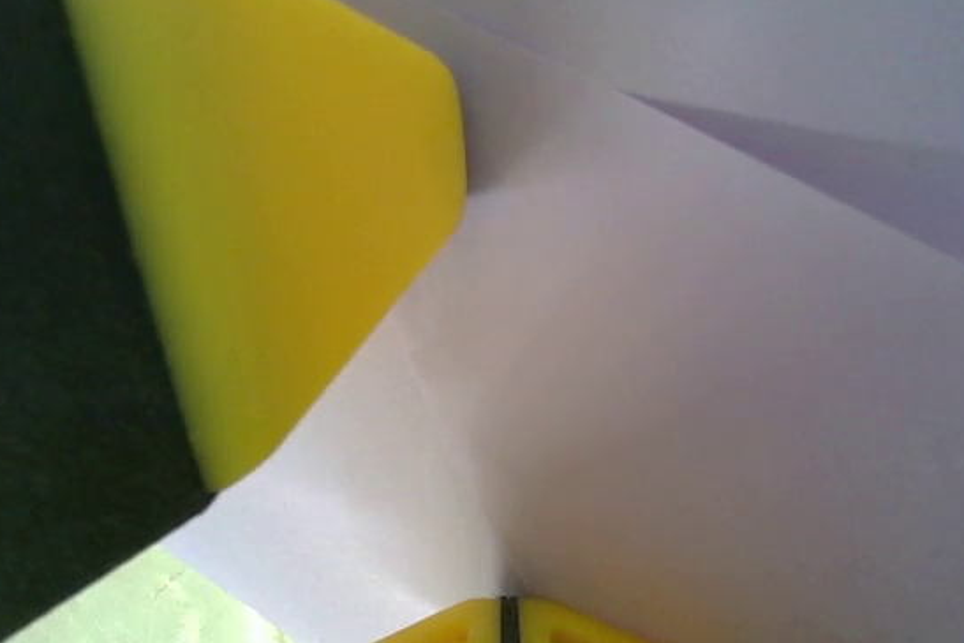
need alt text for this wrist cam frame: A close-up of a yellow and dark object over white paper-like sheets, with yellow gripper tips at the bottom edge.
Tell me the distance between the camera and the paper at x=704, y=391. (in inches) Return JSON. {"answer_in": 3}
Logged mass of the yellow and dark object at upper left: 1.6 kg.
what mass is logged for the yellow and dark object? Its logged mass is 1.6 kg.
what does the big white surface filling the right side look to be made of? It looks like plain white paper.
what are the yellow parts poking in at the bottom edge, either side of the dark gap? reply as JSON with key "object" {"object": "gripper fingers"}
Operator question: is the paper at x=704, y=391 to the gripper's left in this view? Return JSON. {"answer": false}
